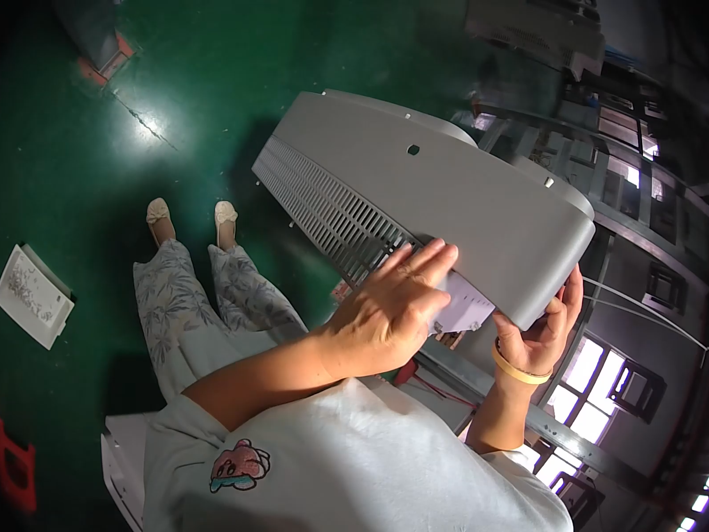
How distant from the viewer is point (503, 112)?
180.6cm

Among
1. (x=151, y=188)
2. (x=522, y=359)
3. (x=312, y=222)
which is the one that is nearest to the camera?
(x=522, y=359)

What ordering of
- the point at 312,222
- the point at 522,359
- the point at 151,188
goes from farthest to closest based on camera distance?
1. the point at 151,188
2. the point at 312,222
3. the point at 522,359

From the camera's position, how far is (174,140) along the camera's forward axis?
75.2 cm

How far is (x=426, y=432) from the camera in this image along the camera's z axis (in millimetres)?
207

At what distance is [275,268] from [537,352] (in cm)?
126.0

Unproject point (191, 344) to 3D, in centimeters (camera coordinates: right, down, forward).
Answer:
(-26.5, 12.4, 37.2)

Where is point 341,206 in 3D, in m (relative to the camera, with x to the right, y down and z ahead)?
(-0.016, -0.076, 0.345)

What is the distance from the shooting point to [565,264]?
17.7 centimetres

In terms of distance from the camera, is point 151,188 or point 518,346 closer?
point 518,346

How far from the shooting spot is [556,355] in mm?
198

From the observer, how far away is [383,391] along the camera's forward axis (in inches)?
10.19

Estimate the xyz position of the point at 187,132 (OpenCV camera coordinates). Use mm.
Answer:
(-617, -500, 780)

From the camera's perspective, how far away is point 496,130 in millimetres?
1900

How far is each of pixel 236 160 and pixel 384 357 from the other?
1.045 meters

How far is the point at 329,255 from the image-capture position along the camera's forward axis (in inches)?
13.39

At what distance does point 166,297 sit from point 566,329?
680 mm

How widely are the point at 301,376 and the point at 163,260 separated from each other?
65.3cm

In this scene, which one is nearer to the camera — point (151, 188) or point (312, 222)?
point (312, 222)

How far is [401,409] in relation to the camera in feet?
0.743

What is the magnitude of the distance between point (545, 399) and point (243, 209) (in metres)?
2.191

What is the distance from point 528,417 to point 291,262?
4.571 ft
